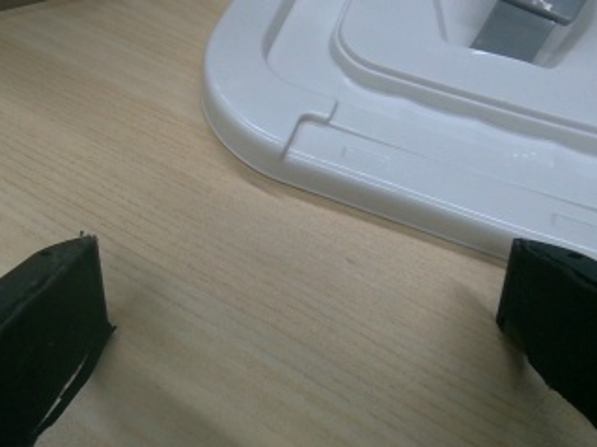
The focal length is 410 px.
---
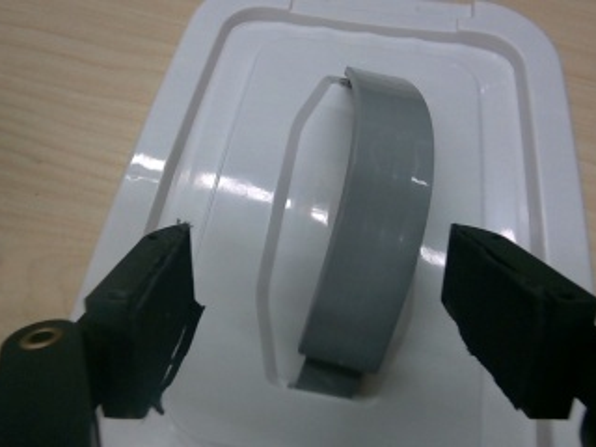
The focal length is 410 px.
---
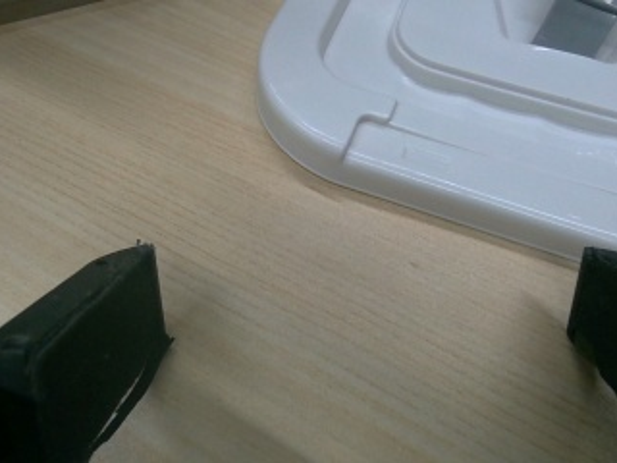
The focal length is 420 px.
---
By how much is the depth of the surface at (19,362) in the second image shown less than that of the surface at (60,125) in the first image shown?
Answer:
6.4 centimetres.
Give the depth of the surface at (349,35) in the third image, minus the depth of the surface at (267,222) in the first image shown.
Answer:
2.2 centimetres.
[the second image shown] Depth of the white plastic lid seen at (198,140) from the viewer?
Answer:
16.5 centimetres.
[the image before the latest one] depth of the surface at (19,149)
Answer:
17.2 centimetres.
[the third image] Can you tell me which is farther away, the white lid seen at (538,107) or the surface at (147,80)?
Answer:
The surface at (147,80).
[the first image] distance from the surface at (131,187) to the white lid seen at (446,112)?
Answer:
9.3 centimetres.
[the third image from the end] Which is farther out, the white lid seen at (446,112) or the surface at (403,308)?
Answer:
The white lid seen at (446,112).
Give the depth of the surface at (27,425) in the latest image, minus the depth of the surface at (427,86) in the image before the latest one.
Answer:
-12.8 centimetres.
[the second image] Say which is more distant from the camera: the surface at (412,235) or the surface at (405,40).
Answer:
The surface at (405,40).
